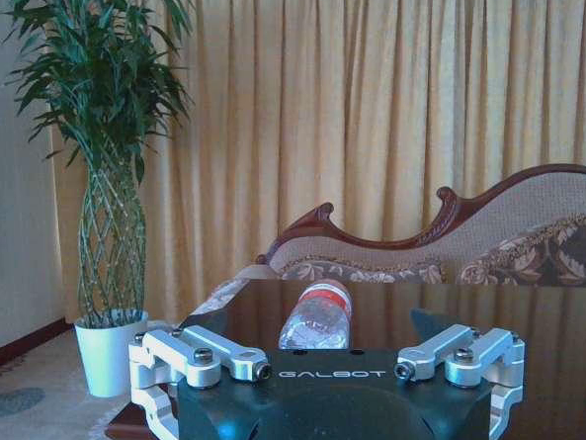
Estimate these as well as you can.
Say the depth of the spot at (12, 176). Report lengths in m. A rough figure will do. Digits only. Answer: 2.3
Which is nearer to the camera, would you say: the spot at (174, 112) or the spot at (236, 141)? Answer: spot at (174, 112)
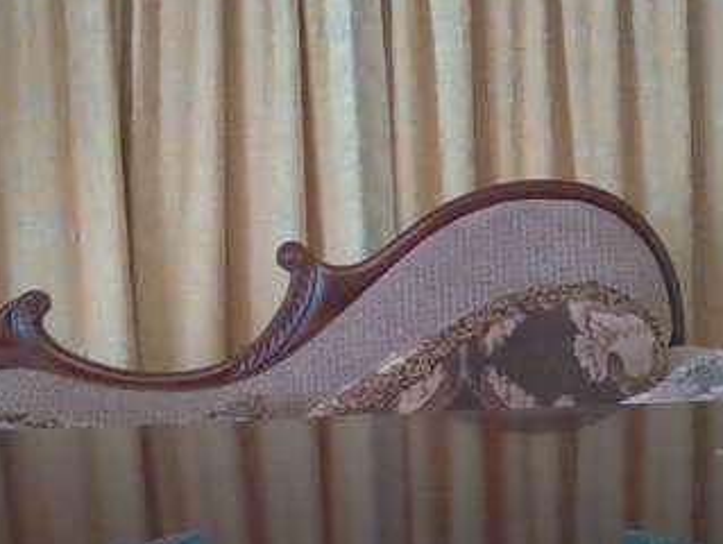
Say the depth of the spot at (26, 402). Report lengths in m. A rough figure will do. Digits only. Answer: 1.8
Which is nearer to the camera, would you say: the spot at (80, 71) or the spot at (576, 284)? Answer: spot at (576, 284)
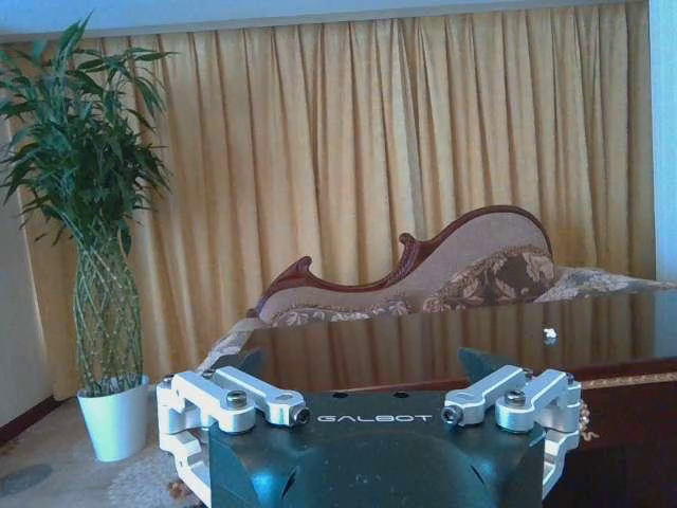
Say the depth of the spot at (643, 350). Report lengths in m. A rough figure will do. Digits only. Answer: 0.7
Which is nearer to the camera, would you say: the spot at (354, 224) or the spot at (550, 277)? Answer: spot at (550, 277)
